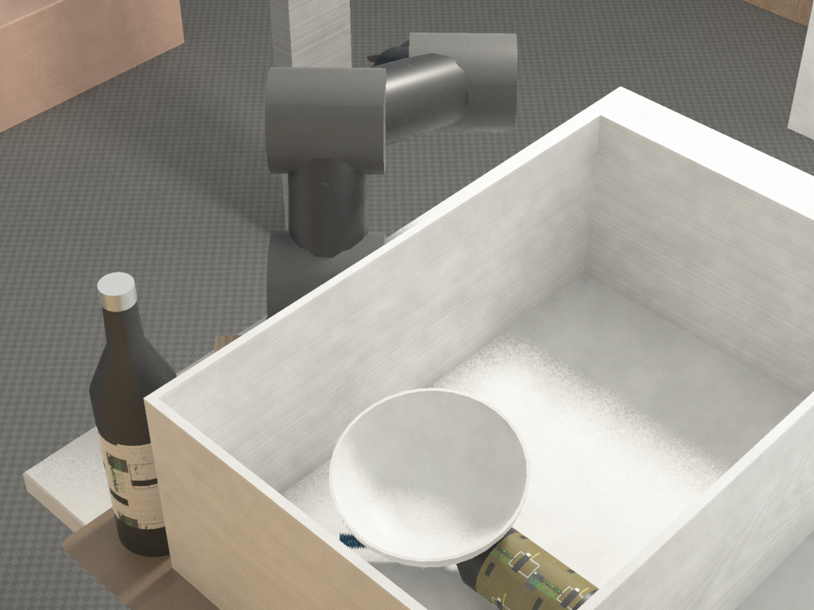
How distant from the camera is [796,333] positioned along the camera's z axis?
1.46 meters

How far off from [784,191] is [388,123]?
1.868ft

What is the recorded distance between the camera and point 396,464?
1334 millimetres

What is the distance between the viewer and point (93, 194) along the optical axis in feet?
10.14

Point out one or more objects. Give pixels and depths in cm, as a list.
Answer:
- bowl (429, 476): 132.6 cm

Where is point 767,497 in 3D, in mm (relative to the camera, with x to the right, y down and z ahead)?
(302, 162, 1214)

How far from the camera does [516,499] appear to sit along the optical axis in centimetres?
127.6

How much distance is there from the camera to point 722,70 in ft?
11.36

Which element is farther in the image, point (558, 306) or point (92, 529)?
point (558, 306)

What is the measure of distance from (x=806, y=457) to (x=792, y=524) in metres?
0.10

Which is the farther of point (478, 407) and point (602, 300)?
point (602, 300)

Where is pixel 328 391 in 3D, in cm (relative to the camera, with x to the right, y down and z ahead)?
(-7.4, 8.2, 137.7)

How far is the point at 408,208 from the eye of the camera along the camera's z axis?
3054 mm

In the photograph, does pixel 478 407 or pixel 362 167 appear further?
pixel 362 167

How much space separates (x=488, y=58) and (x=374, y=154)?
204 millimetres

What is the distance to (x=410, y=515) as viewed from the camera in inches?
51.28

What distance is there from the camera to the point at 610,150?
5.001 feet

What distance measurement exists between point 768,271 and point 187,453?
2.035 feet
